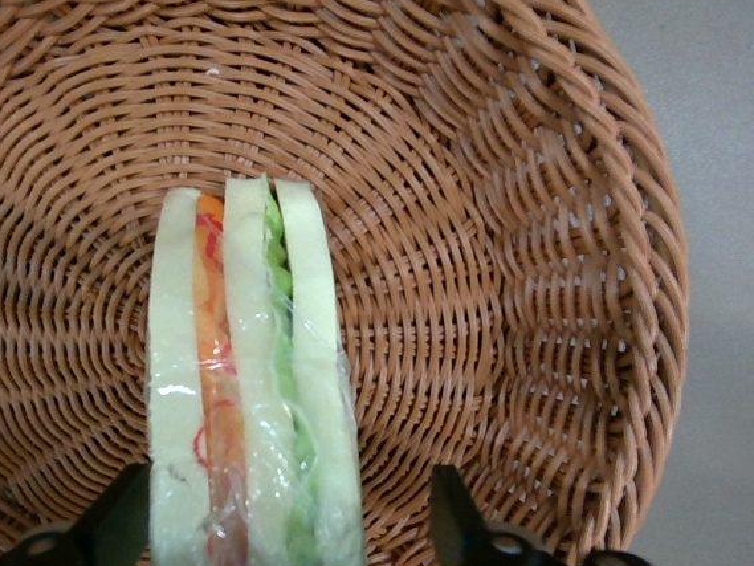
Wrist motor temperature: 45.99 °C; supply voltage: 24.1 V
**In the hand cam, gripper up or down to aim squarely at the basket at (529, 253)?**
up

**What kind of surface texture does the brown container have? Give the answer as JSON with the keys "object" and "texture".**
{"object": "brown container", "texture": "woven"}

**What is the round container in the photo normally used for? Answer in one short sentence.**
It is normally used for holding or carrying things such as food.

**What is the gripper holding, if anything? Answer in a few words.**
Nothing that can be seen.

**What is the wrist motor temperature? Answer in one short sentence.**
The wrist motor temperature is 45.99 °C.

